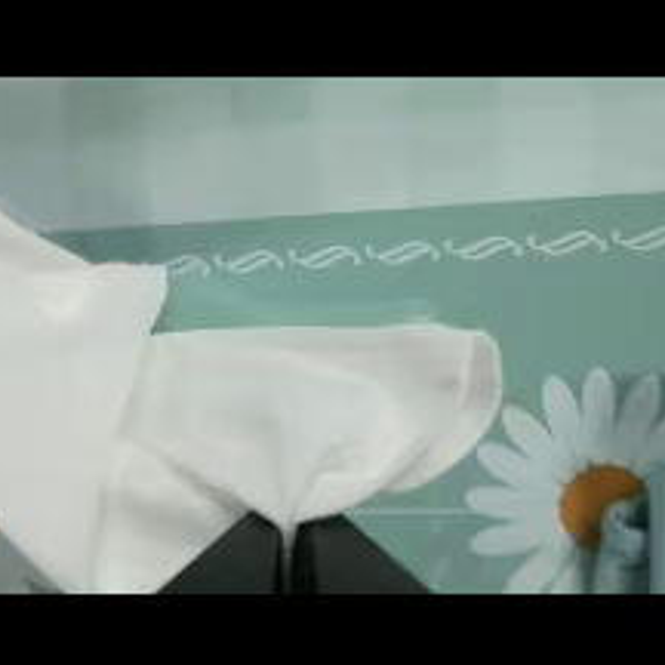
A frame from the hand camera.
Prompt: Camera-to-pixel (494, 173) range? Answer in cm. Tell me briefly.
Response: Roughly 33.2 cm from the viewpoint.

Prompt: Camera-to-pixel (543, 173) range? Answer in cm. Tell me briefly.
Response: Roughly 33.0 cm from the viewpoint.

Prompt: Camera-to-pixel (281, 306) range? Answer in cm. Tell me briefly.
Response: Roughly 33.9 cm from the viewpoint.

